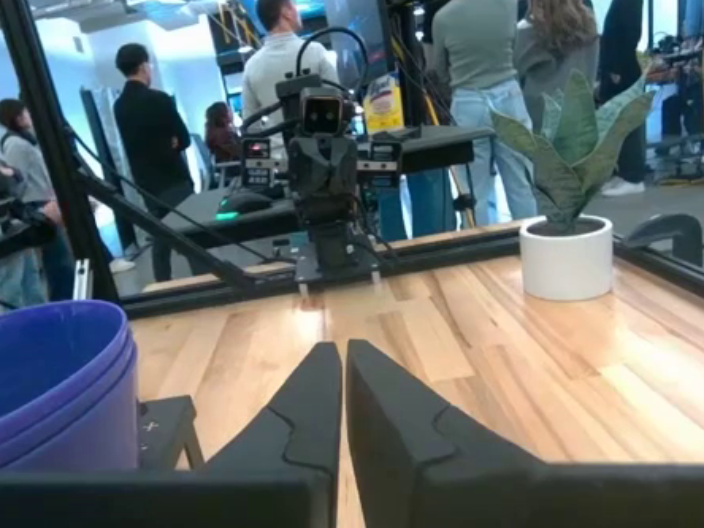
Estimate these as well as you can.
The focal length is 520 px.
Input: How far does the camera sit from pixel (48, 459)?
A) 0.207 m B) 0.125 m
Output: B
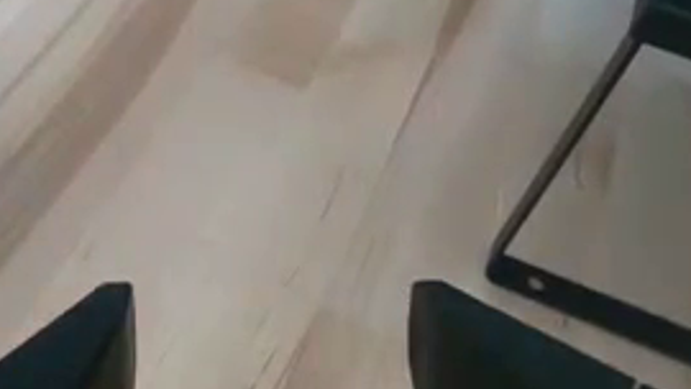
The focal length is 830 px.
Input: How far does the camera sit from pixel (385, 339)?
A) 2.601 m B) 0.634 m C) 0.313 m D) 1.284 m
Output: C
